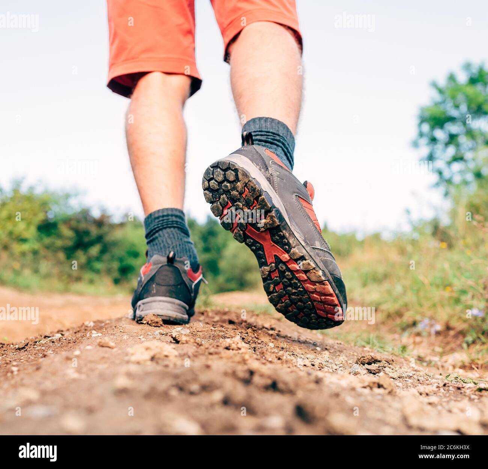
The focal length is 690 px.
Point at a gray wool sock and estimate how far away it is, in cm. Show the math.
Location: (169, 234)
Opposite edges: (149, 213), (195, 264)
Apparent size = √((195 − 149)² + (264 − 213)²) = 69 px
Physical size ≈ 10.4 cm
Depth = focal length × physical size ÷ apparent size = 690 × 10.4 ÷ 69 = 104.0 cm
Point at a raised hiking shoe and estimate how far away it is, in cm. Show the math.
Location: (278, 234)
Opposite edges: (231, 154), (333, 326)
Apparent size = √((333 − 231)² + (326 − 154)²) = 200 px
Physical size ≈ 26.2 cm
Depth = focal length × physical size ÷ apparent size = 690 × 26.2 ÷ 200 = 90.4 cm
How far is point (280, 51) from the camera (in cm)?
97.5
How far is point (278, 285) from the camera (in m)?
0.915
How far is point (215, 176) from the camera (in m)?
0.885
